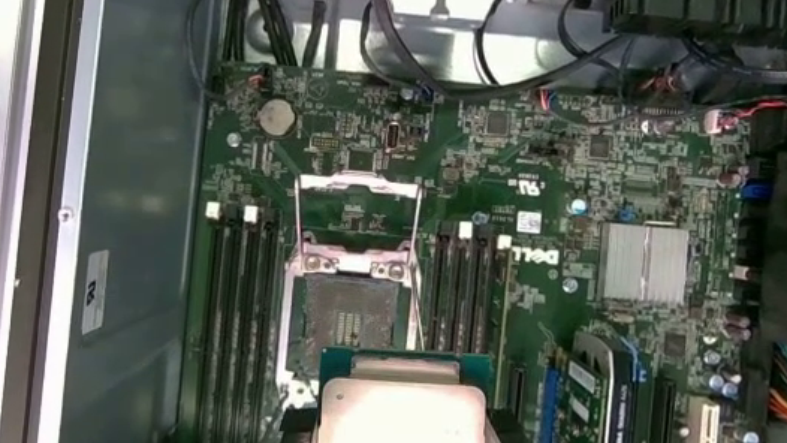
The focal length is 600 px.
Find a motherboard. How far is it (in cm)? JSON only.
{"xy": [374, 216], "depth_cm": 33.1}
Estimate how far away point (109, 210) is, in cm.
21.9
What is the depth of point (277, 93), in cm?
33.4
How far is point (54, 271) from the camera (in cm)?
18.3
